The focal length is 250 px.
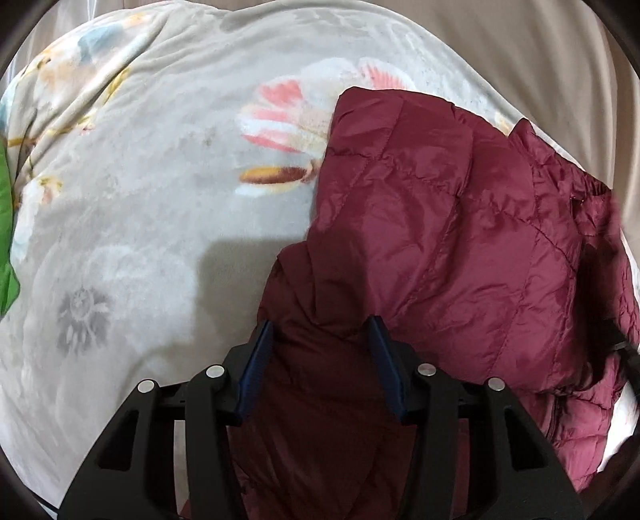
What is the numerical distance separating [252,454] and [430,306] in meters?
0.124

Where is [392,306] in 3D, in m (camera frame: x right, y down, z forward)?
(0.038, 0.023, 0.122)

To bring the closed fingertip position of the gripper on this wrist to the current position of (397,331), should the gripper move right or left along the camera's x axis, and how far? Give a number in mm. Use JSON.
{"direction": "right", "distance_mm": 42}

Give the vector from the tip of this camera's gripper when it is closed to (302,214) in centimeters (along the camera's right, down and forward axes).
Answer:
(-1.1, -6.6, 2.9)

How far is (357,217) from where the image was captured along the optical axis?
129 millimetres

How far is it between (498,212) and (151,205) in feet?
0.836

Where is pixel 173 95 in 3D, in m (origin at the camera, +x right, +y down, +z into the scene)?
(-0.163, -0.185, 0.191)

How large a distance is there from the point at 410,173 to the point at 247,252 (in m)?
0.114

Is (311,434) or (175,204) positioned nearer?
(311,434)

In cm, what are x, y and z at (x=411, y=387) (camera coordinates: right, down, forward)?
(3.1, 4.1, 7.0)

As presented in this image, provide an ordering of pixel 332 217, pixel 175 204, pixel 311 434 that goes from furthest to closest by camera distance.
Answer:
pixel 175 204, pixel 332 217, pixel 311 434

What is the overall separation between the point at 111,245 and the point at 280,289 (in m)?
0.141

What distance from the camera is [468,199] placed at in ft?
0.460

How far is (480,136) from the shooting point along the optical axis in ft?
0.549

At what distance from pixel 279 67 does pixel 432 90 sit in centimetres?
17.8

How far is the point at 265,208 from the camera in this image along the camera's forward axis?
0.159 m

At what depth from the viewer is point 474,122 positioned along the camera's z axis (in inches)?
6.94

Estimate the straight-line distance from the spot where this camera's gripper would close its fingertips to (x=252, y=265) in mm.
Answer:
53

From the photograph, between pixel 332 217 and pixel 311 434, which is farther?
pixel 332 217

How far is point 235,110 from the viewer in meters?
0.188

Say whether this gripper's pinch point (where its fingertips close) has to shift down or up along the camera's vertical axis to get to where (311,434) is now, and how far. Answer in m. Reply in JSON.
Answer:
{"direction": "down", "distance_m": 0.052}

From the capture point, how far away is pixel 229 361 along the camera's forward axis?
0.082m

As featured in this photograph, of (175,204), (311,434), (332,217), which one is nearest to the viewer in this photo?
(311,434)

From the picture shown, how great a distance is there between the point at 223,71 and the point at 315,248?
0.247 metres

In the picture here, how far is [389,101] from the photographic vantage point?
0.164m

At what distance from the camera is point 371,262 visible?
121mm

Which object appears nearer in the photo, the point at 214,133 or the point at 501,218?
the point at 501,218
